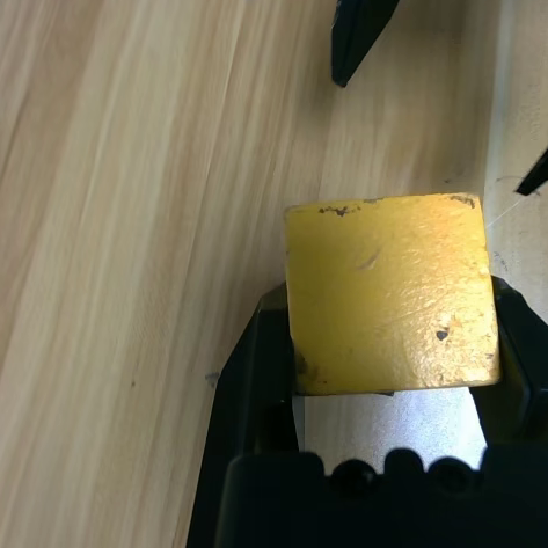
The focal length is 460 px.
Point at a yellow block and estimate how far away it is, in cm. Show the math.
Position in the image: (391, 286)
Edges: (288, 301), (491, 287)
Size in the image = sqrt((491 - 288)^2 + (301 - 287)^2) = 203 px
Actual size ≈ 4.4 cm
Depth = focal length * actual size / size in the image = 460 * 4.4 / 203 = 10.0 cm
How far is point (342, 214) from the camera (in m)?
0.10
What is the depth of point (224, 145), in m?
0.23
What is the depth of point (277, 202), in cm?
22.6
